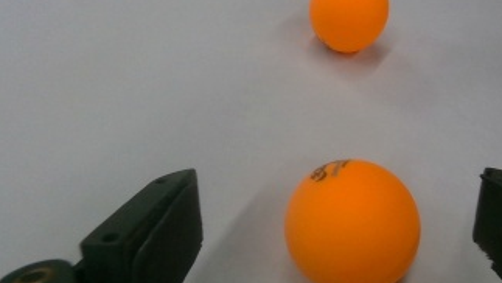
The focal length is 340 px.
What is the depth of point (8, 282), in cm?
5.6
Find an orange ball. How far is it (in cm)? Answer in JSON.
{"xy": [352, 221], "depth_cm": 8.5}
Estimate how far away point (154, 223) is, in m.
0.069
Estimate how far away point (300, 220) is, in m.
0.091
